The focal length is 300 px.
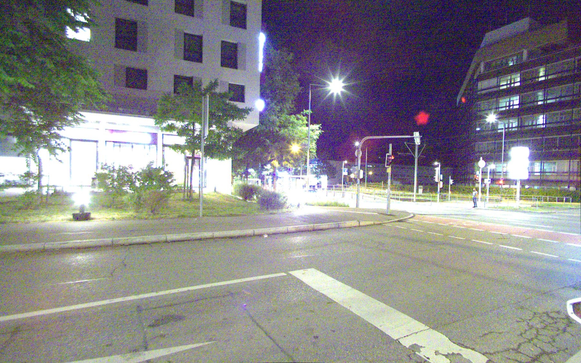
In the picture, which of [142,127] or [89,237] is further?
[142,127]

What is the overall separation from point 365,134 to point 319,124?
436 inches

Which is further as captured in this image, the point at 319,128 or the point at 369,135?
the point at 319,128

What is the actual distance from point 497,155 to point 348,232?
59506 millimetres

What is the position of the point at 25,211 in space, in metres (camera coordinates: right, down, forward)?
(-7.54, 0.76, 8.40)

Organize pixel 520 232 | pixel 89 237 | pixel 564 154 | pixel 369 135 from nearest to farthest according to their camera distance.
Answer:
pixel 89 237 < pixel 520 232 < pixel 369 135 < pixel 564 154

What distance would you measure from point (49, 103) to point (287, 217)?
8.55 m

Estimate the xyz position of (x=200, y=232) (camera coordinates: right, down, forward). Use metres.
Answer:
(-2.24, 1.14, 7.26)

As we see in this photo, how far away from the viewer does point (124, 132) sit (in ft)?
61.0

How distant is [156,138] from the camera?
1937 cm

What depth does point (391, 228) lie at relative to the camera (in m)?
9.67

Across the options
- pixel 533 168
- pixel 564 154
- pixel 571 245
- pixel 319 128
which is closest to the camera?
pixel 571 245

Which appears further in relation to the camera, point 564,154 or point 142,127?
point 564,154

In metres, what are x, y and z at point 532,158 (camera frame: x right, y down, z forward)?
(40.74, -4.15, 50.60)

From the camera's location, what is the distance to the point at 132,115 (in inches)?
643

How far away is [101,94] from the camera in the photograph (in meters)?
8.44

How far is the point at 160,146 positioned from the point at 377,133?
15738 millimetres

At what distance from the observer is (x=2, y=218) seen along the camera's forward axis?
7.26 meters

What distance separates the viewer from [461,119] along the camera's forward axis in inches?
3058

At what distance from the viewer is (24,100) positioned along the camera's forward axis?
9.04 m

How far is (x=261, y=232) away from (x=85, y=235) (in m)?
3.94

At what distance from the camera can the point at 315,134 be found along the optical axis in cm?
3430

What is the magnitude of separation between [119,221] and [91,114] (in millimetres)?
11942
